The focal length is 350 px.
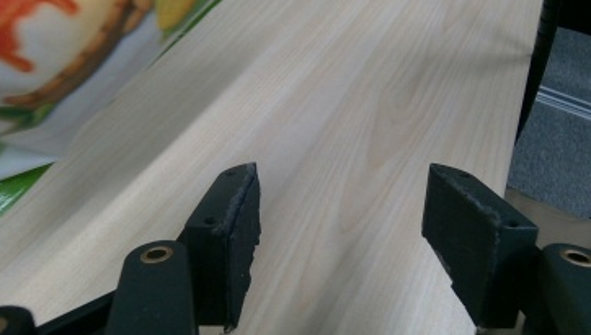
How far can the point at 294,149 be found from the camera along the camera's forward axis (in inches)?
7.71

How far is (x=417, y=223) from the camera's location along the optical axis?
0.557 ft

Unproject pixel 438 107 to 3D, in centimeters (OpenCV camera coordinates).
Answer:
(9.1, -3.8, 22.0)

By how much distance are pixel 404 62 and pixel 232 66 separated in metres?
0.119

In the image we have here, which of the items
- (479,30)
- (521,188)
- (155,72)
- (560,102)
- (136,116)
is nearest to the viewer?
(136,116)

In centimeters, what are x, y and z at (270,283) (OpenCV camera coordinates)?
(-1.1, 4.9, 15.1)

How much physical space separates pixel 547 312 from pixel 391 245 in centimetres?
10.0

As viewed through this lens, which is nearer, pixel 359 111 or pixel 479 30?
pixel 359 111

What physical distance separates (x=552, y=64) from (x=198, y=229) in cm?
165.6

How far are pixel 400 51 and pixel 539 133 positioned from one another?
1.104 metres

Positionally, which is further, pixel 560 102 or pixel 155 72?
pixel 560 102

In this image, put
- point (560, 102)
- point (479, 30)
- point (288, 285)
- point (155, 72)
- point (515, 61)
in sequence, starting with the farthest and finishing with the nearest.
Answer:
point (560, 102) → point (479, 30) → point (515, 61) → point (155, 72) → point (288, 285)

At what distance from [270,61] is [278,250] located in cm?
13.6

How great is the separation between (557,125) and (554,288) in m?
1.352

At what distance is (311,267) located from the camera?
15.6 cm

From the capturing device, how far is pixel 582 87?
4.063ft

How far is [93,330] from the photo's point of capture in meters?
0.065

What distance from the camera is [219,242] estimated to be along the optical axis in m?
0.071

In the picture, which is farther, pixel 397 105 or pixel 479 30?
pixel 479 30

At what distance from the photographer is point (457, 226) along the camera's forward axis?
0.084m

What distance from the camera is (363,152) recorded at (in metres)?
0.195

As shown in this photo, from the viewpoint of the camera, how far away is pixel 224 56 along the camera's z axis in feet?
0.794

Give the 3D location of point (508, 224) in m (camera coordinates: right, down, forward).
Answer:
(0.043, 0.012, 0.070)
